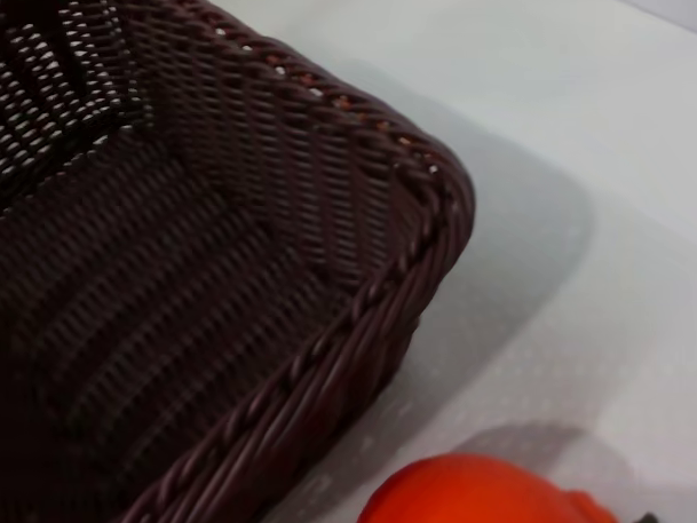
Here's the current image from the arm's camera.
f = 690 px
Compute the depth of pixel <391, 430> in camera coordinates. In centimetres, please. 38.2 cm.
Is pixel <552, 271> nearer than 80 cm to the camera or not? Yes.
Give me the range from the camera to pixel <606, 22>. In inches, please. 19.2 in.
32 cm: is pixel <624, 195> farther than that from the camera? Yes.
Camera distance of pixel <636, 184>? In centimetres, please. 42.4 cm.
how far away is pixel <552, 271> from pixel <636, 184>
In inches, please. 3.1 in.
